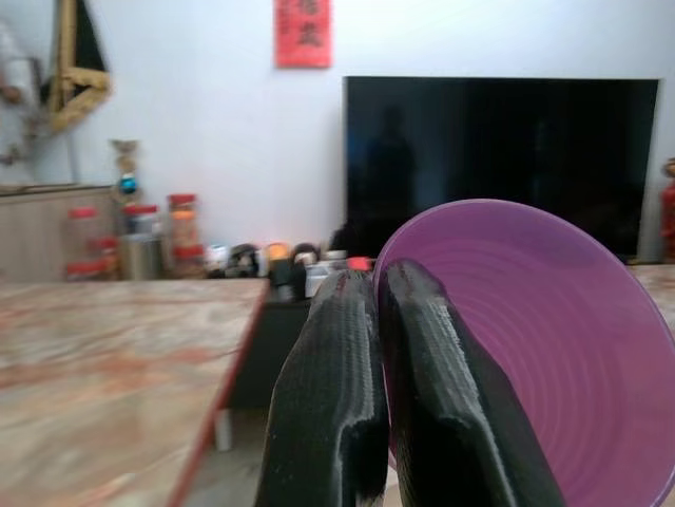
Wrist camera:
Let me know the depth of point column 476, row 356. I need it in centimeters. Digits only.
6.4

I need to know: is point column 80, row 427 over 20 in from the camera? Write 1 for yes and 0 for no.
0

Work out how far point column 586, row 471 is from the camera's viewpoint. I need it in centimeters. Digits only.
10.6

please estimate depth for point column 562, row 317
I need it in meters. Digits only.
0.131

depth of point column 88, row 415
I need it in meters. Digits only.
0.410

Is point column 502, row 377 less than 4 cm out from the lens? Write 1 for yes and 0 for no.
0

